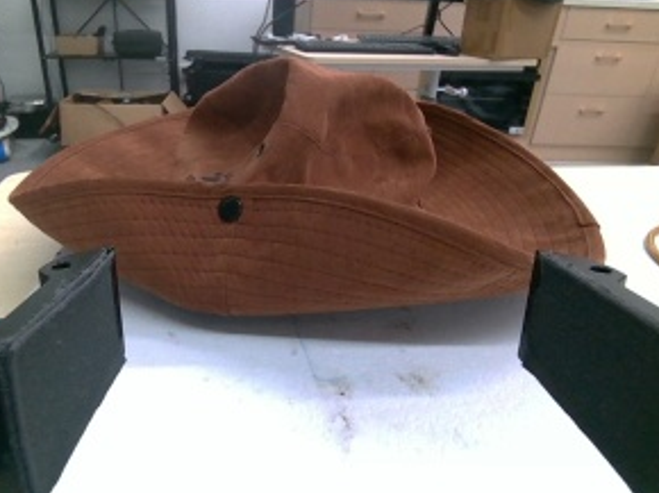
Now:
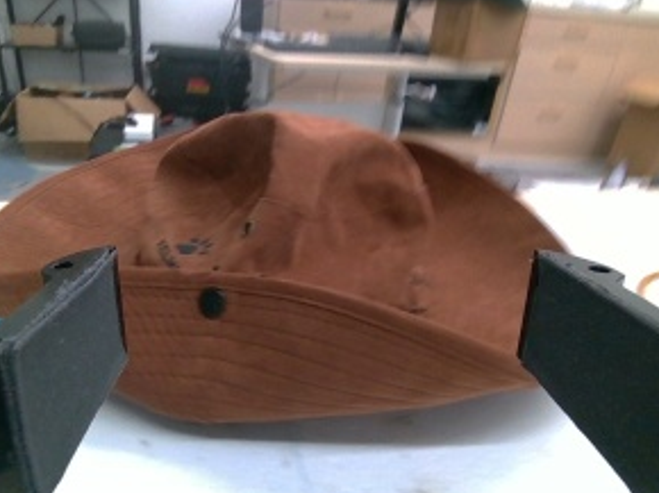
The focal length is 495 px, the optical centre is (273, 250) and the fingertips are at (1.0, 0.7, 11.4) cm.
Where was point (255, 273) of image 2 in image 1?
[268, 182]
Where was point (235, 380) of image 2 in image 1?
[248, 271]
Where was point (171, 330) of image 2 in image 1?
[195, 234]
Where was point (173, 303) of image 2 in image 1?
[197, 211]
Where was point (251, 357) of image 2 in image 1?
[263, 252]
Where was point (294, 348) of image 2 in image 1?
[300, 240]
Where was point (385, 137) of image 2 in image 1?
[392, 82]
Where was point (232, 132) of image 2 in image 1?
[253, 79]
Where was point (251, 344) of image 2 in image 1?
[263, 240]
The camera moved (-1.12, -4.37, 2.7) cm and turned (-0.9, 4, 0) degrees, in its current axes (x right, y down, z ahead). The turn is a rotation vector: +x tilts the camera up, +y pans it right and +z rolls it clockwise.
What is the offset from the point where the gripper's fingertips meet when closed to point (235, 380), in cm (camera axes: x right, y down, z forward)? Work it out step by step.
In image 1: (248, 271)
Lens distortion: small
With the camera's turn undone = (248, 271) rotated by (0.9, -4, 0) degrees = (213, 263)
Shift in y = 263 - 380 = -117 px
Pixels from centre = 263 - 250 = 13 px
Depth = (focal length * move down - pixels from centre * move ahead) / shift = (495 * (-4.37) - 13 * 2.7) / (-117) = (-2163.15 - 35.1) / (-117) = -2198.25 / (-117) = 18.8 cm
Right of the camera = (x - centre x) * depth / focal length = (235 - 273) * 18.8 / 495 = -1.4 cm
Down from the camera = (y - centre y) * depth / focal length = (380 - 250) * 18.8 / 495 = 4.9 cm
From the fingertips = (right, down, depth) - fingertips = (-1.4, 4.9, 18.8) - (1.0, 0.7, 11.4) = (-2.4, 4.2, 7.4) cm
Between the fingers? no
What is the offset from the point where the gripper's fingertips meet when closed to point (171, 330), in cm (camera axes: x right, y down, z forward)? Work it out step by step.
In image 1: (195, 234)
Lens distortion: small
With the camera's turn undone = (195, 234) rotated by (0.9, -4, 0) degrees = (159, 226)
Shift in y = 226 - 330 = -104 px
Pixels from centre = 226 - 250 = -24 px
Depth = (focal length * move down - pixels from centre * move ahead) / shift = (495 * (-4.37) - (-24) * 2.7) / (-104) = (-2163.15 - (-64.8)) / (-104) = -2098.35 / (-104) = 20.2 cm
Right of the camera = (x - centre x) * depth / focal length = (171 - 273) * 20.2 / 495 = -4.2 cm
Down from the camera = (y - centre y) * depth / focal length = (330 - 250) * 20.2 / 495 = 3.3 cm
From the fingertips = (right, down, depth) - fingertips = (-4.2, 3.3, 20.2) - (1.0, 0.7, 11.4) = (-5.2, 2.6, 8.8) cm
Between the fingers? no
